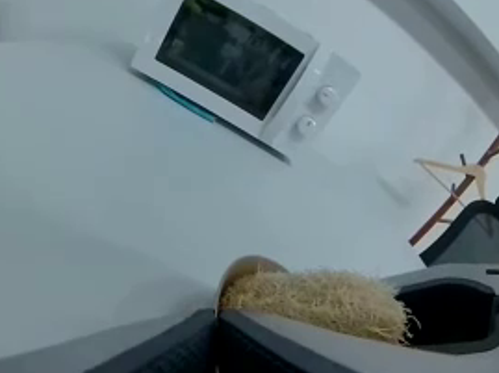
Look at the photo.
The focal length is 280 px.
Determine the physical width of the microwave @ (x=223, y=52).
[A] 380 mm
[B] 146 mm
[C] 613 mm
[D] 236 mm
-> [D] 236 mm
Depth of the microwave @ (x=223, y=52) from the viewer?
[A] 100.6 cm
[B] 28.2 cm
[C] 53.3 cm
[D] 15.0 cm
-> [C] 53.3 cm
